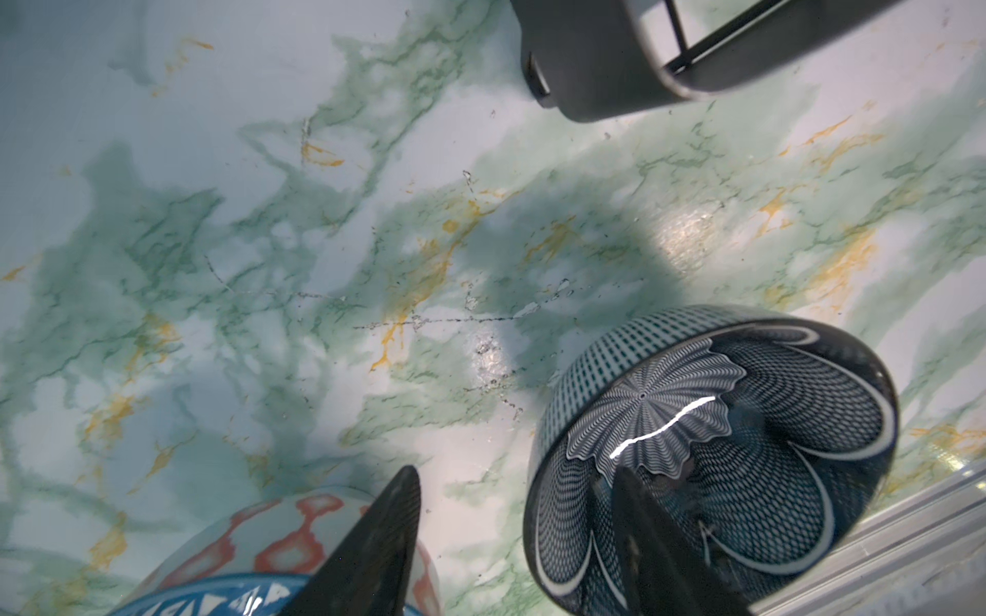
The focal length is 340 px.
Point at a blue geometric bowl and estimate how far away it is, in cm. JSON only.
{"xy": [741, 403], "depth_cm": 13.9}
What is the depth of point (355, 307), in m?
0.13
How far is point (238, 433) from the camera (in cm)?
14.2
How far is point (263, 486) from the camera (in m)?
0.15
